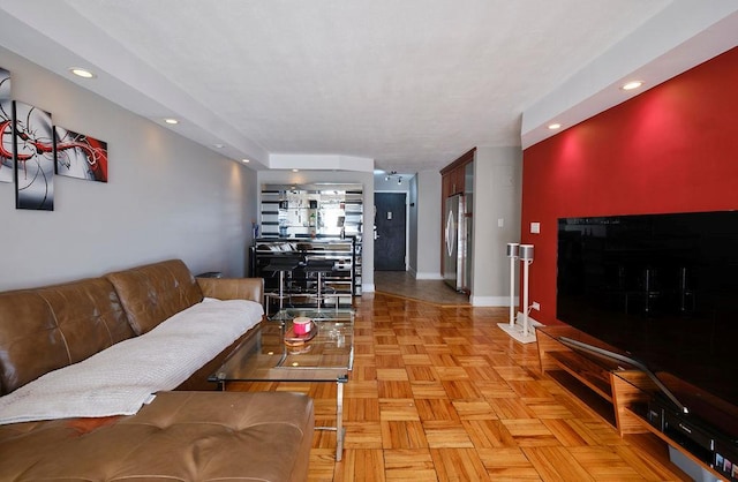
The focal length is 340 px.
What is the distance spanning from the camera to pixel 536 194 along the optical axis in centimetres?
387

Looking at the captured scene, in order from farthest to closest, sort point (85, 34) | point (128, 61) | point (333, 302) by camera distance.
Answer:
point (333, 302), point (128, 61), point (85, 34)

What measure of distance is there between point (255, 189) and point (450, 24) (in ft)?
15.7

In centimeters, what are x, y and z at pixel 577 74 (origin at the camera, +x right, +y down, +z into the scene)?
(155, -124, 257)

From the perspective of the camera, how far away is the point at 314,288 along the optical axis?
17.7 ft

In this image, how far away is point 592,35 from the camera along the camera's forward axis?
208 cm

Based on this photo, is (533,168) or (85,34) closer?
(85,34)

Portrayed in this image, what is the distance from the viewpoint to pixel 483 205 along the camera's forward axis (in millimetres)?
5035

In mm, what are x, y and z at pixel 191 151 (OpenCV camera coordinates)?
(-1963, -991, 3824)

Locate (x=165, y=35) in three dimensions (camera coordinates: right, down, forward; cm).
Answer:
(-124, -125, 210)

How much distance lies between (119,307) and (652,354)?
321 cm

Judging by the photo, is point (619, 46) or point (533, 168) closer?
point (619, 46)

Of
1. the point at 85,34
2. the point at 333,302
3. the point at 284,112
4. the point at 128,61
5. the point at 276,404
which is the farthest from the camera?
the point at 333,302

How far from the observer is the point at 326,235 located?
6.29 m

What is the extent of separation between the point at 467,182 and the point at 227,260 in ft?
12.5

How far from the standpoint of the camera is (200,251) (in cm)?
397

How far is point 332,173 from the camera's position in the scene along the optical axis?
6184 millimetres

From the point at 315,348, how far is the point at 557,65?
2.62 meters

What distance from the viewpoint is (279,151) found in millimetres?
5551

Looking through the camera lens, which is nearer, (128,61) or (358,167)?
(128,61)

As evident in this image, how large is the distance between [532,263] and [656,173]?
75.6 inches

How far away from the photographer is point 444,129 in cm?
414

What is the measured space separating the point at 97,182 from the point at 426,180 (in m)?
6.06
